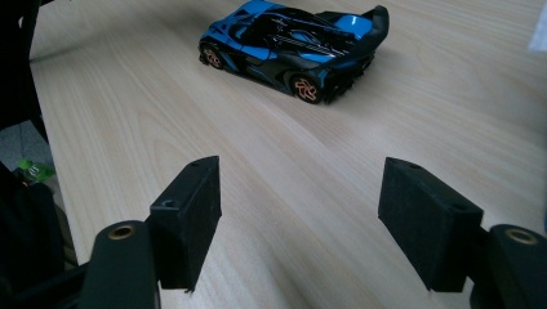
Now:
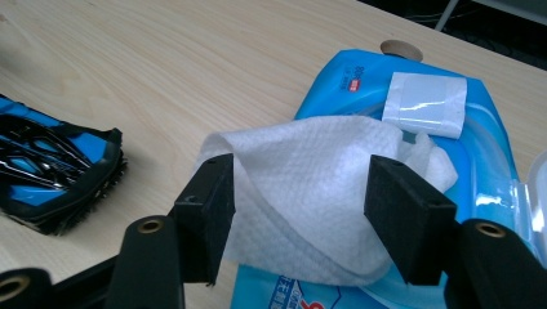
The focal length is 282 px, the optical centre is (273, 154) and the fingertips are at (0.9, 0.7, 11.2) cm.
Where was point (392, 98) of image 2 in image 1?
out of view
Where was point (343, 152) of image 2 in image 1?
out of view
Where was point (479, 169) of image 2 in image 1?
out of view
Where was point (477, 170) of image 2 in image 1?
out of view
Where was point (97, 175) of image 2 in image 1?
[372, 41]
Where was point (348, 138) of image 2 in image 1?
out of view
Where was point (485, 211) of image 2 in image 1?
out of view
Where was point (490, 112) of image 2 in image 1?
out of view
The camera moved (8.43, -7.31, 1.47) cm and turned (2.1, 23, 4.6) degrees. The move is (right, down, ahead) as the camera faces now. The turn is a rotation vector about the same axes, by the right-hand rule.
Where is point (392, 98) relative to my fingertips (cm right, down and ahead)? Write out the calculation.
Same point in image 1: out of view, so can't triangulate
Estimated depth ≈ 15.9 cm
Right of the camera = (x - centre x) * depth / focal length = (392 - 273) * 15.9 / 282 = 6.7 cm
Down from the camera = (y - centre y) * depth / focal length = (98 - 154) * 15.9 / 282 = -3.2 cm
Offset = (right, down, depth) - fingertips = (6.7, -3.2, 15.9) - (0.9, 0.7, 11.2) = (5.8, -3.9, 4.7) cm
Between the fingers? no
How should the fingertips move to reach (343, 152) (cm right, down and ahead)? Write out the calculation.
Same point in image 1: out of view, so can't triangulate
Estimated depth ≈ 12.1 cm
Right of the camera = (x - centre x) * depth / focal length = (343 - 273) * 12.1 / 282 = 3.0 cm
Down from the camera = (y - centre y) * depth / focal length = (152 - 154) * 12.1 / 282 = -0.1 cm
Offset = (right, down, depth) - fingertips = (3.0, -0.1, 12.1) - (0.9, 0.7, 11.2) = (2.1, -0.8, 0.9) cm
Between the fingers? maybe
